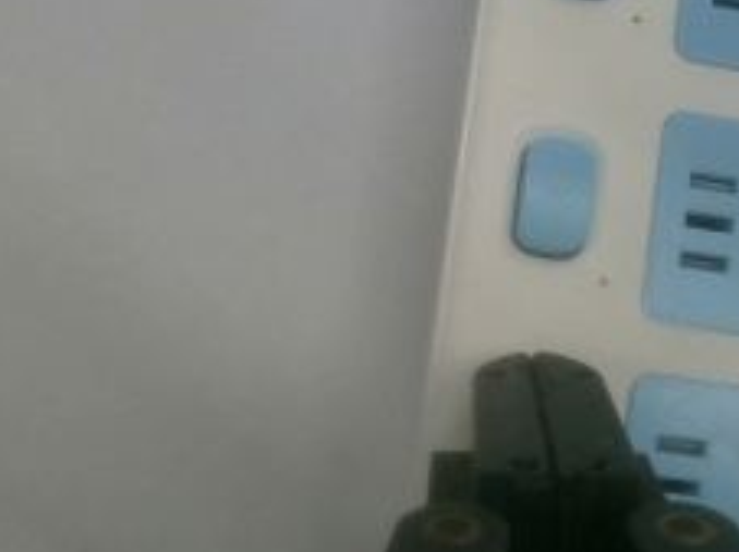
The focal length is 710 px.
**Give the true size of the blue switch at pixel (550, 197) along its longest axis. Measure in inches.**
0.7in

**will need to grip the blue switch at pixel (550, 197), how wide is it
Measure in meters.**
0.012m

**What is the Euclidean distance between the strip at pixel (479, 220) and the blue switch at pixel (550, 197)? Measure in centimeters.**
1.2cm

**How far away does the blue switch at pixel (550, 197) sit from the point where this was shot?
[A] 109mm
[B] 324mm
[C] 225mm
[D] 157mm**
[A] 109mm

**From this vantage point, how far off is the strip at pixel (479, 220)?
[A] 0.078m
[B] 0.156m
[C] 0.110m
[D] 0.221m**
[C] 0.110m

